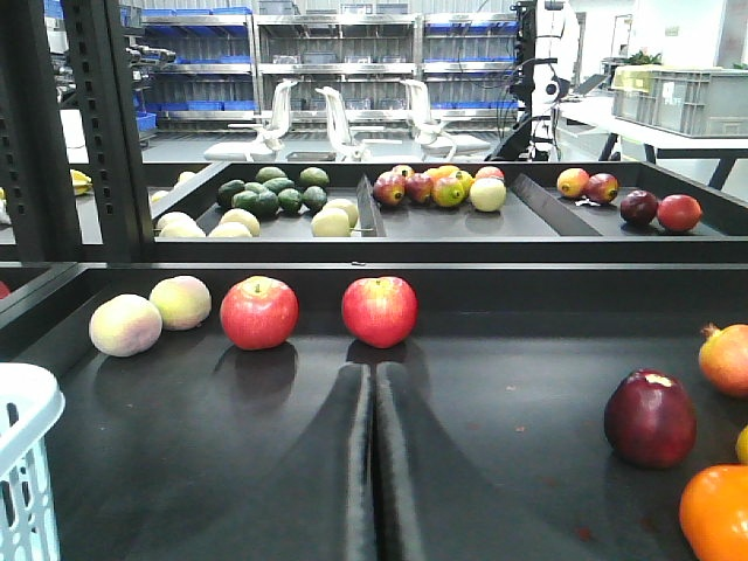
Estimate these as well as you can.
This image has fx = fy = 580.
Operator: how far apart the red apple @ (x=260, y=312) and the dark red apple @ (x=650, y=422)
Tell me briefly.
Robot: About 0.44 m apart.
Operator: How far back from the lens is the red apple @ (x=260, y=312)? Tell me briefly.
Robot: The camera is 0.71 m from the red apple @ (x=260, y=312).
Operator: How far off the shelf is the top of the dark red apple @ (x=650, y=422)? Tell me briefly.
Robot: Its top is 0.08 m up.
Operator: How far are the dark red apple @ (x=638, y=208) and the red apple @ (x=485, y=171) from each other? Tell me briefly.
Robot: About 0.41 m.
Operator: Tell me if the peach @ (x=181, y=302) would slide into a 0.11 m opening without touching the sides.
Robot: Yes.
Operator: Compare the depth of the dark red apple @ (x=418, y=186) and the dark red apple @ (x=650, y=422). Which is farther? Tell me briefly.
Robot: It would be the dark red apple @ (x=418, y=186).
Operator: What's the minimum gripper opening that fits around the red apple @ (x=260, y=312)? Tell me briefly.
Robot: 0.10 m wide.
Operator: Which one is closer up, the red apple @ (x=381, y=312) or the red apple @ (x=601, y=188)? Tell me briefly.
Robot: Pretty sure it's the red apple @ (x=381, y=312).
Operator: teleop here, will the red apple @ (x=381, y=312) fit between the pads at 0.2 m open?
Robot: Yes.
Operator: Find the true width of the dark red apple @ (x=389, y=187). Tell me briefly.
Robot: I'd estimate 0.08 m.
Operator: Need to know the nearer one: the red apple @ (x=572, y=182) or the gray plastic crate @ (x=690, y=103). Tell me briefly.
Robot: The red apple, I think.
